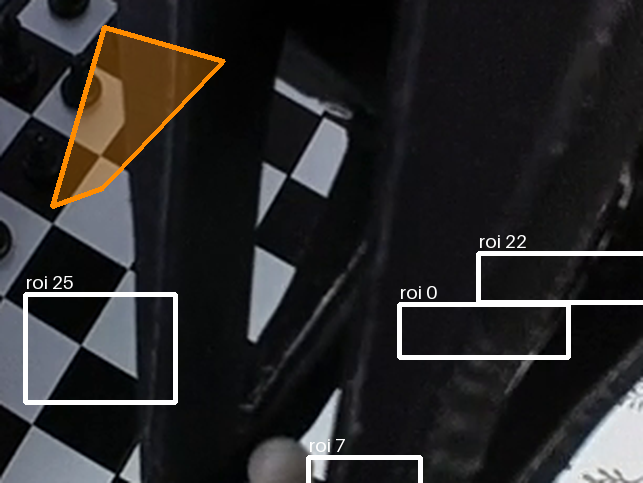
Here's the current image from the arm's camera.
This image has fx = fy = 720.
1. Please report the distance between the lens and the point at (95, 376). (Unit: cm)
22.6
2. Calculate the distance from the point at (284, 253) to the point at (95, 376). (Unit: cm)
8.1
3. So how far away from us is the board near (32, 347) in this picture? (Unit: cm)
22.3
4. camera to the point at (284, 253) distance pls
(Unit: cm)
26.0
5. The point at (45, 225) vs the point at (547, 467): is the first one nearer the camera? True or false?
false
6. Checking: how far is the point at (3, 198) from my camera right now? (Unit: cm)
23.6
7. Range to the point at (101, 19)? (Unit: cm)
27.0
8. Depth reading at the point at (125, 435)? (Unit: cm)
22.3
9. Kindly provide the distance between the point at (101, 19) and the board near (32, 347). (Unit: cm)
13.5
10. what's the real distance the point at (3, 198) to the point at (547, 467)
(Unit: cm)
21.6
